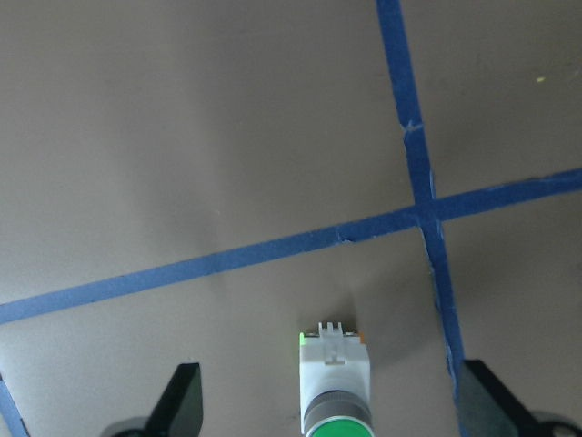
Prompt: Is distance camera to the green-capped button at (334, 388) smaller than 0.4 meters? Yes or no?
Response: Yes

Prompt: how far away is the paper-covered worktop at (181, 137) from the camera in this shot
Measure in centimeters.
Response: Roughly 19.0 centimeters

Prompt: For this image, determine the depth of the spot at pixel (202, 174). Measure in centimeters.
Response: Roughly 19.4 centimeters

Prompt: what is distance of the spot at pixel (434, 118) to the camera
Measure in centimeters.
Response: Roughly 18.6 centimeters

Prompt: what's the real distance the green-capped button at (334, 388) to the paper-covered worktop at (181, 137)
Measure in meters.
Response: Roughly 0.127 meters

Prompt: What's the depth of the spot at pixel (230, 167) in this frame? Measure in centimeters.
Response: Roughly 19.3 centimeters

